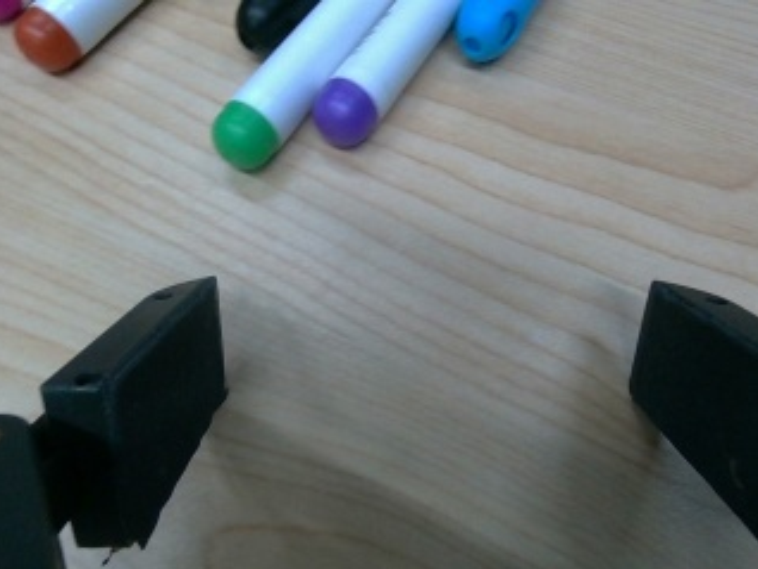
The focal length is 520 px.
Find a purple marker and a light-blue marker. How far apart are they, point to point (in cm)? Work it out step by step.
Purple marker: at (361, 91), depth ≈ 11.9 cm
Light-blue marker: at (480, 32), depth ≈ 12.9 cm
Offset across the image ≈ 3.5 cm
Depth offset = 12.9 − 11.9 = 1.0 cm
Straight-line distance = √(offset across the image² + depth offset²) = √(3.5² + 1.0²) = 3.6 cm
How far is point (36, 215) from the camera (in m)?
0.121
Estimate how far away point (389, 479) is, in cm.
9.6
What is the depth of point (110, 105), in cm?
13.6
